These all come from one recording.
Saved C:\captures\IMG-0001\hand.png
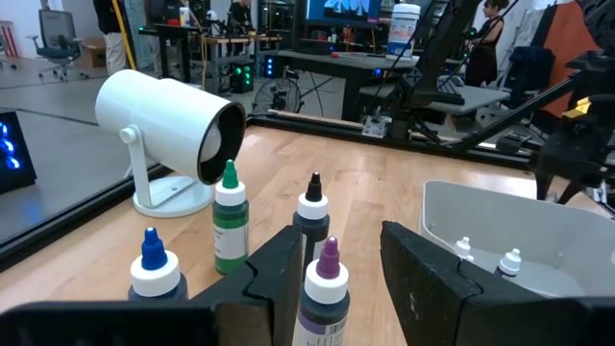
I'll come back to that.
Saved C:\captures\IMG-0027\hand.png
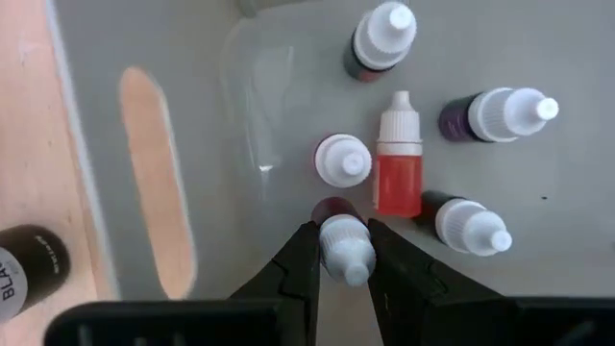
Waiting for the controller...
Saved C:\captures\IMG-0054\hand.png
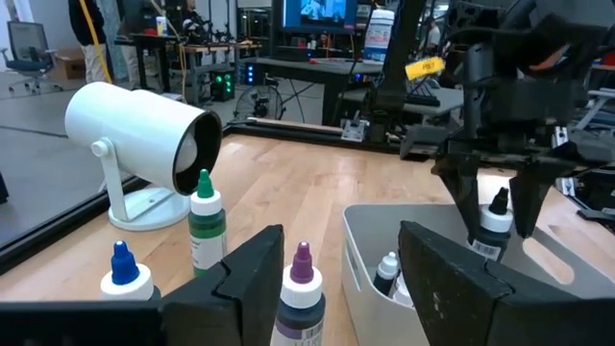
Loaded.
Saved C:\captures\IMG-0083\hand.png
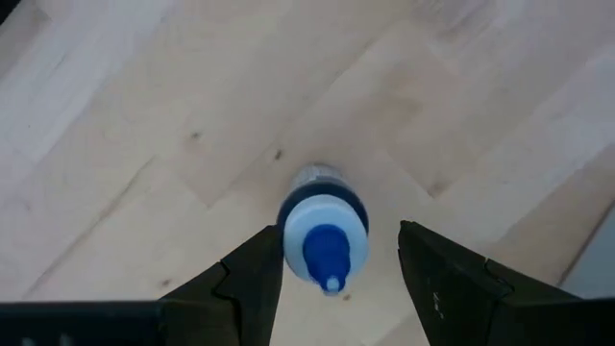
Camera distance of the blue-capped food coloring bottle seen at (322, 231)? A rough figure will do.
4 inches
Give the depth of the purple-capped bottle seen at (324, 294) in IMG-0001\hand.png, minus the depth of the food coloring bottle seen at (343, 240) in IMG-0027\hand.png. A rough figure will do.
4 inches
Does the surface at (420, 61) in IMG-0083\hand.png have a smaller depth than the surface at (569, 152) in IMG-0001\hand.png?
yes
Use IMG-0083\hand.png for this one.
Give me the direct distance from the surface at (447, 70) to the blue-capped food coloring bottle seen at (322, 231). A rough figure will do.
5 inches
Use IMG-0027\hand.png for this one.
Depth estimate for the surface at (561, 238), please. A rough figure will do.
6 inches
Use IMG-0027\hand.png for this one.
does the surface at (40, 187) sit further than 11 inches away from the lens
no
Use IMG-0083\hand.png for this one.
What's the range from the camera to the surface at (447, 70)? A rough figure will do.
7 inches
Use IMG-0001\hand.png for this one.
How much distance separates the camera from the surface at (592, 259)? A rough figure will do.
13 inches
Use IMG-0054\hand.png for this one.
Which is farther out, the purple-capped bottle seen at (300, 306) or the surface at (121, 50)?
the surface at (121, 50)
